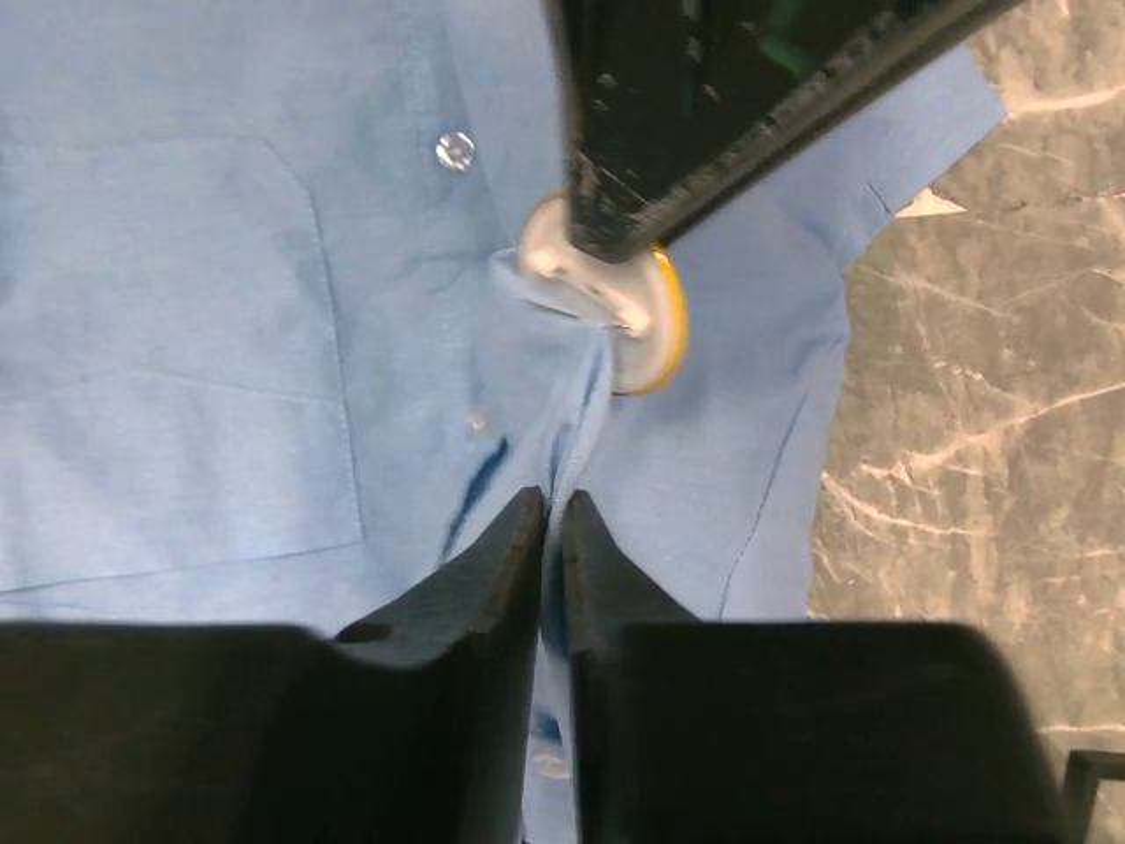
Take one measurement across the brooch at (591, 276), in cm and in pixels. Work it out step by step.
True span ~ 4.2 cm
Edges: (529, 217), (680, 361)
Apparent span = sqrt((680 - 529)**2 + (361 - 217)**2) = 209 px
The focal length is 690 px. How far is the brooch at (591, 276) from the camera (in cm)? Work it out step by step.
Distance = focal length * true span / apparent span = 690 * 4.2 / 209 = 13.9 cm
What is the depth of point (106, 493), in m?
0.199
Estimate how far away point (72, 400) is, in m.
0.199
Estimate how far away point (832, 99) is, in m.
0.084
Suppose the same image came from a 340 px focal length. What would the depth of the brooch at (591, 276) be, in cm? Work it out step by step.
Distance = focal length * true span / apparent span = 340 * 4.2 / 209 = 6.8 cm
